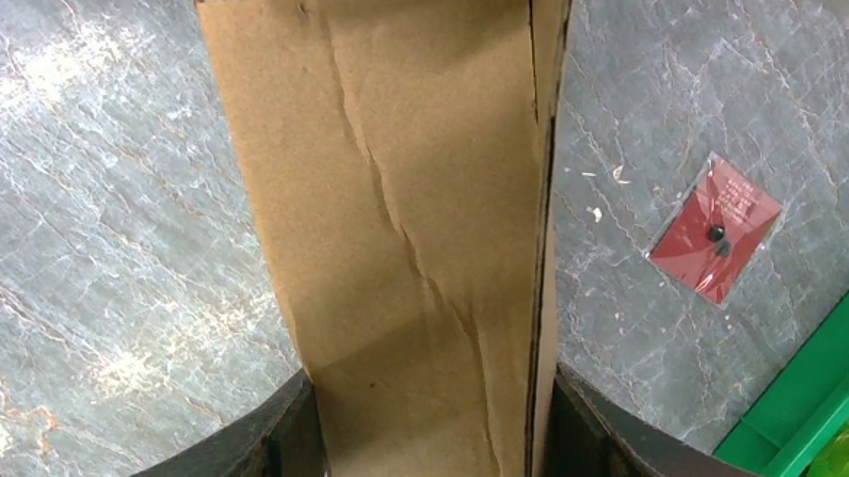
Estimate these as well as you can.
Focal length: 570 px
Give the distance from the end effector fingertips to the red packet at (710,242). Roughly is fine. 0.25 m
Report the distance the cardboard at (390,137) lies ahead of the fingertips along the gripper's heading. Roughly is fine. 0.01 m
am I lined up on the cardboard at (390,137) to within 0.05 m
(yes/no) no
